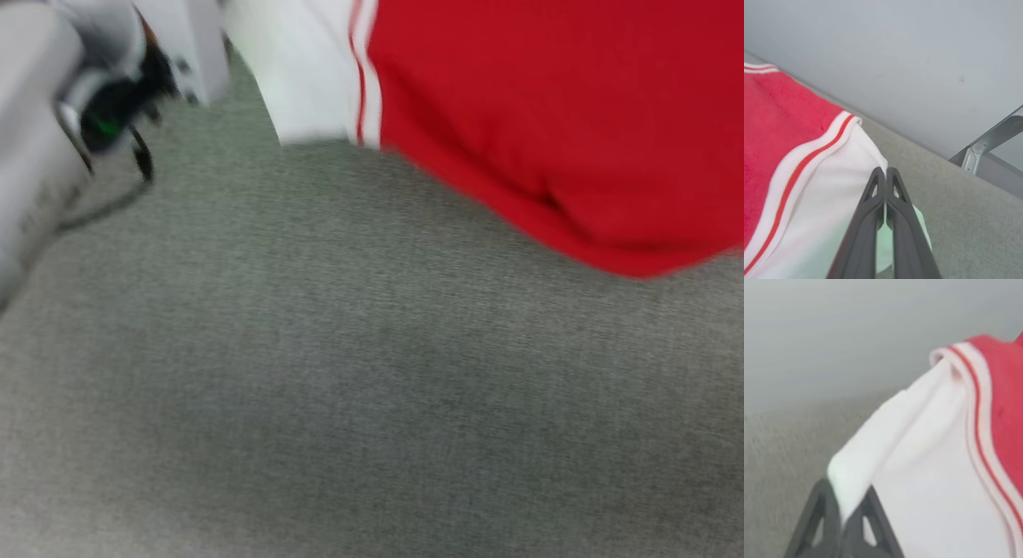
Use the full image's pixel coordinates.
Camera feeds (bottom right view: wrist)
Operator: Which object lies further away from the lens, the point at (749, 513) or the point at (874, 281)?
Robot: It would be the point at (874, 281).
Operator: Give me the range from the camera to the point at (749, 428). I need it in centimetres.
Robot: The point at (749, 428) sits about 24.7 centimetres away.
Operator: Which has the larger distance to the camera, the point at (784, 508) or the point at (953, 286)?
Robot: My answer is the point at (953, 286).
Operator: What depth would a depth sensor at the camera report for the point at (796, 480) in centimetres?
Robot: That's 22.9 centimetres.
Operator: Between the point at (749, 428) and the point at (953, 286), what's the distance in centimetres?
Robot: About 30.2 centimetres apart.
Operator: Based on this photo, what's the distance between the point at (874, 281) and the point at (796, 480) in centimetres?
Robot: It comes to 26.4 centimetres.
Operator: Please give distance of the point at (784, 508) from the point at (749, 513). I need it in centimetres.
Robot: They're about 1.8 centimetres apart.
